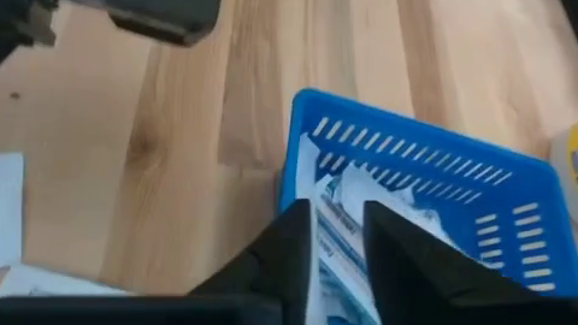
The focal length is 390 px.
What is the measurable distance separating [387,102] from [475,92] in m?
0.091

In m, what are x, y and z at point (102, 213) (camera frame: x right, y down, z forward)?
(-0.083, 0.023, 0.178)

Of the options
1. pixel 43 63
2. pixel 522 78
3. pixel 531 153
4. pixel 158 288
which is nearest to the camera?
pixel 158 288

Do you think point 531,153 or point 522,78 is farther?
point 522,78

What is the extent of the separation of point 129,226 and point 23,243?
0.040 meters

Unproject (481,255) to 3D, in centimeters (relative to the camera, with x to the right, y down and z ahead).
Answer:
(11.4, 5.5, 22.9)

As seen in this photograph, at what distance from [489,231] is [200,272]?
0.166 meters

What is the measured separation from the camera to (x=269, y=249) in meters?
0.075

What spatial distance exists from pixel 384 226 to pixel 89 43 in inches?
7.63

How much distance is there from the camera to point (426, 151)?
202 mm

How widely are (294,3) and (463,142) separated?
15.6 cm

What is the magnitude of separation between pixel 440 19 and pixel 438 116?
4.12 inches

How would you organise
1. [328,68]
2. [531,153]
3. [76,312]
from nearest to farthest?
1. [76,312]
2. [328,68]
3. [531,153]

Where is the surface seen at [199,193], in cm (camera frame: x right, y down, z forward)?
(-4.5, 1.5, 19.7)

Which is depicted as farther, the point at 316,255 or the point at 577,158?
the point at 577,158

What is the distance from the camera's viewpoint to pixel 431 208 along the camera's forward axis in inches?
9.17

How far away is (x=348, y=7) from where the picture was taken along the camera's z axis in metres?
0.295

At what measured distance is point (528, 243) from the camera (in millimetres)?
204

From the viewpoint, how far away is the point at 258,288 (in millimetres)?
61

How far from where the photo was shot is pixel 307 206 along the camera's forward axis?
0.101m

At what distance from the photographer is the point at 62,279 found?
163 mm

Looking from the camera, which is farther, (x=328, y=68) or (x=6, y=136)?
(x=328, y=68)

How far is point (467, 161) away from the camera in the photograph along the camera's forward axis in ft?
0.679
